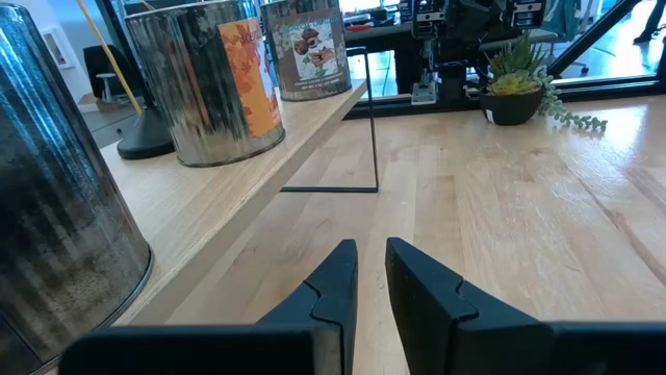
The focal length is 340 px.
Input: Before approaching the tin can at pixel (198, 40), how far must I move horizontally and vertically to be lined up? Answer in a sentence.
Output: Lining up the fingers on the tin can at pixel (198, 40) means moving them 3.2 inches left and 2.7 inches up.
Input: Please report the distance between the fingertips and the black holder at pixel (334, 189). Answer in a sentence.
Output: The black holder at pixel (334, 189) is located 14.1 inches from the end effector's fingertips.
Input: If the gripper moves 8.7 inches in the direction it points, is it still short of the tin can at pixel (198, 40), or not? (yes/no)
Output: No.
